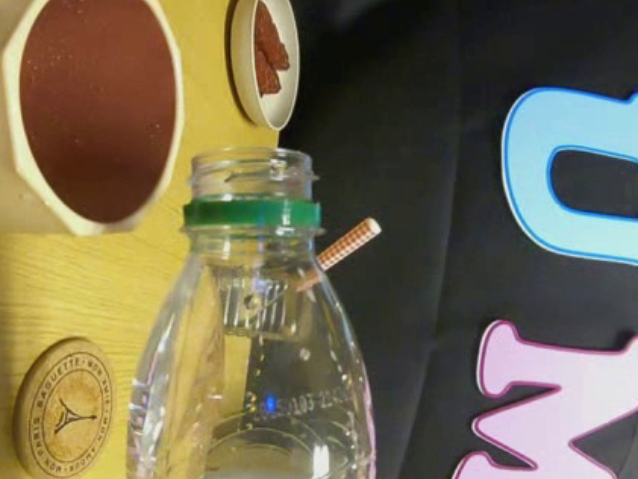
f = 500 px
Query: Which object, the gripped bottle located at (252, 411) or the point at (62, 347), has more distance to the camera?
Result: point at (62, 347)
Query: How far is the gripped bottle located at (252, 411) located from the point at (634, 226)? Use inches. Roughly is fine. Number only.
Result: 30
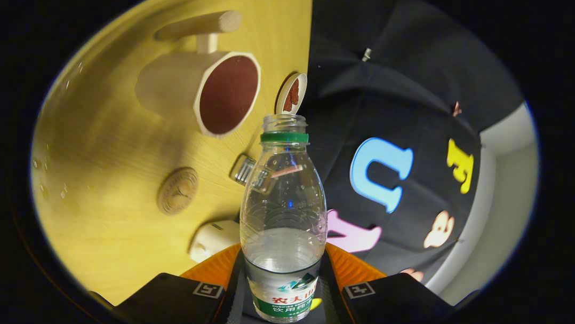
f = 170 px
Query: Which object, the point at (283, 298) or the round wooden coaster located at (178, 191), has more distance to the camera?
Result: round wooden coaster located at (178, 191)
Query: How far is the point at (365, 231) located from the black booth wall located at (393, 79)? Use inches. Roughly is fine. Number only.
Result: 38
